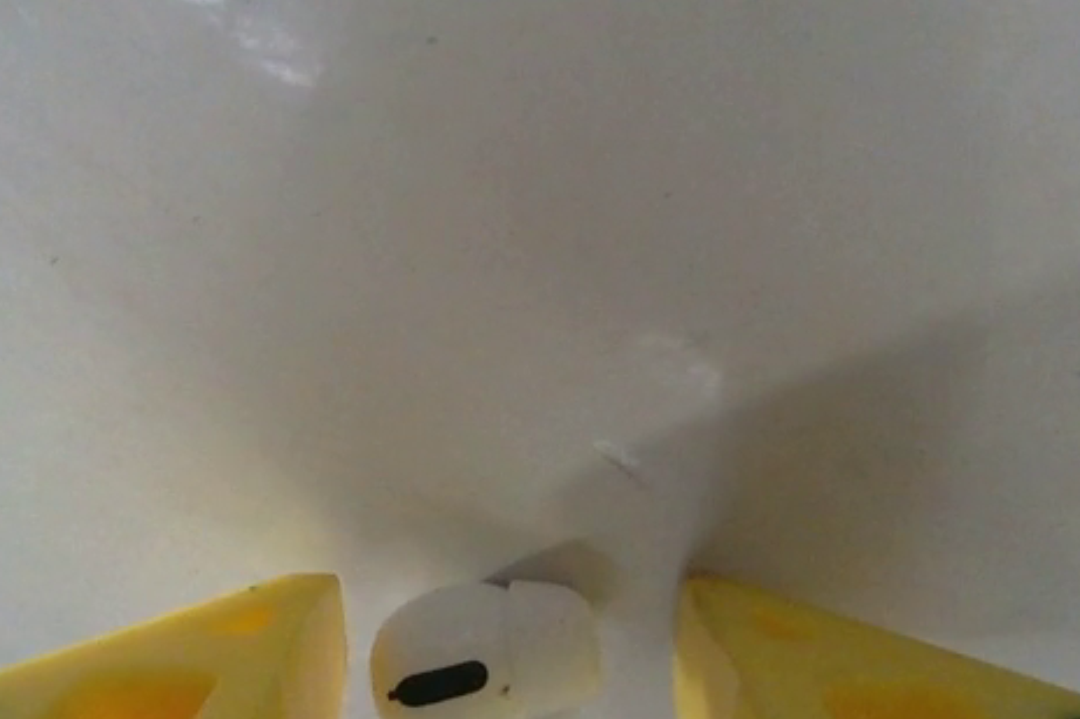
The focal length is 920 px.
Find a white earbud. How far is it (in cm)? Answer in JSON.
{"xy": [478, 661], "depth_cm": 8.5}
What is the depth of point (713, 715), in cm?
7.8
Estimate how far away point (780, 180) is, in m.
0.07
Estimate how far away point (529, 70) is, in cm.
6.5
